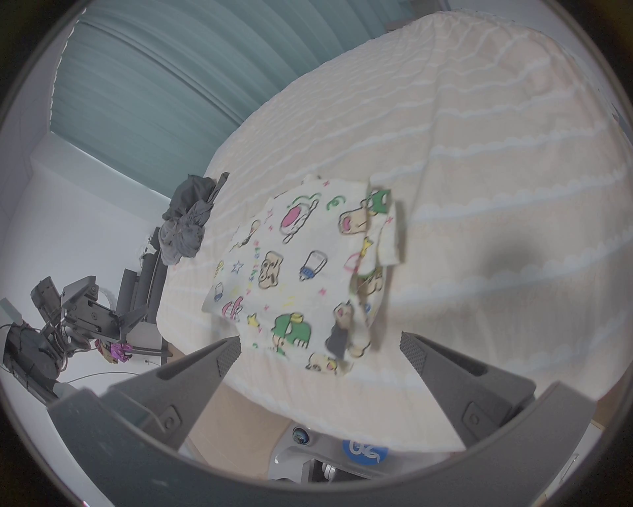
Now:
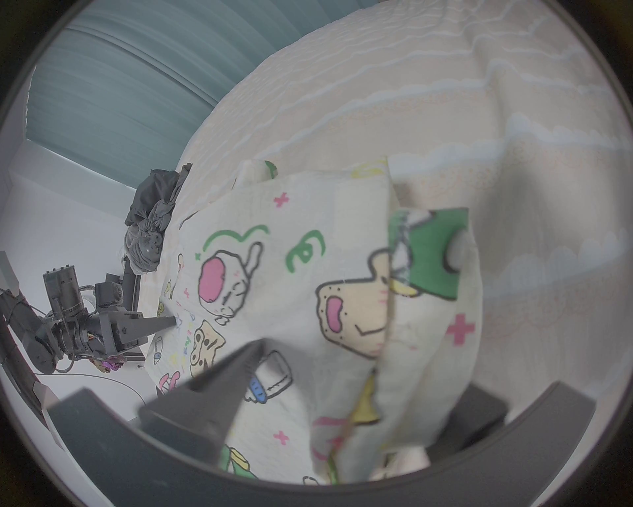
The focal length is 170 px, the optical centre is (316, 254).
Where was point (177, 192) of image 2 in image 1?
[215, 195]
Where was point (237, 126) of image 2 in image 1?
[276, 148]
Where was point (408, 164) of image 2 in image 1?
[380, 178]
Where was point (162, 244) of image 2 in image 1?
[203, 234]
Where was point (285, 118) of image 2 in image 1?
[316, 149]
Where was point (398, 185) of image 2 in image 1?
[375, 187]
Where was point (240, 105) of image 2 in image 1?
[273, 128]
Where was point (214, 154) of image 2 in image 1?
[256, 167]
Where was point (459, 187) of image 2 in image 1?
[401, 186]
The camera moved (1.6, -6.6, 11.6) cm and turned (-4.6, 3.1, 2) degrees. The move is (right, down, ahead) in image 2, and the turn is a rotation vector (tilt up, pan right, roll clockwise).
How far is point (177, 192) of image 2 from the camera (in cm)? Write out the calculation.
In image 1: (215, 195)
Lens distortion: too large to triangulate
Depth by eye ≈ 47.3 cm
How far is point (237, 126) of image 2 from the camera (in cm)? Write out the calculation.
In image 1: (276, 148)
Lens distortion: too large to triangulate
Depth by eye ≈ 29.1 cm
